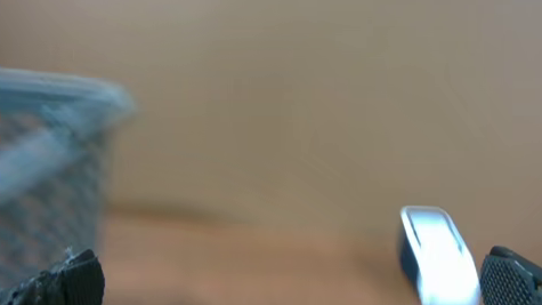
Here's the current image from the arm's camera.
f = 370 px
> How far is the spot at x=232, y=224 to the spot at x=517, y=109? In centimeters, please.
54.7cm.
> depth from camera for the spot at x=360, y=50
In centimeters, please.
59.1cm.
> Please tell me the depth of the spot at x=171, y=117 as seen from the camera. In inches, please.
25.3in.
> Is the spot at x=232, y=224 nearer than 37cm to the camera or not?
No.
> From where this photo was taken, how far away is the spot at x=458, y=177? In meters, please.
0.661m.
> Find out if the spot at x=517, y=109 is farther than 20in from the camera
Yes.
